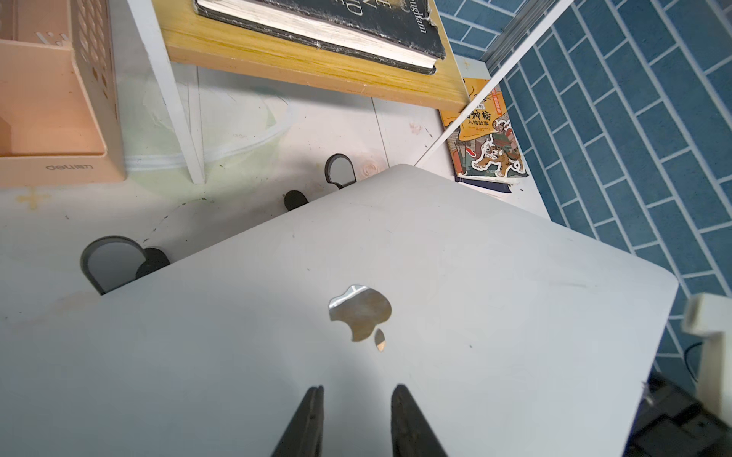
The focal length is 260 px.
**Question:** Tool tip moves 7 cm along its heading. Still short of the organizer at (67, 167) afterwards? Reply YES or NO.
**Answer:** YES.

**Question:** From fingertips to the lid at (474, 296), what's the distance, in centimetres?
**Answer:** 9.8

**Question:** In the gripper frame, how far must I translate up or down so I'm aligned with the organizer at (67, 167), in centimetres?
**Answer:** up 4.2

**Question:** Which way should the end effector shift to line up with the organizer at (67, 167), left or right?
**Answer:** left

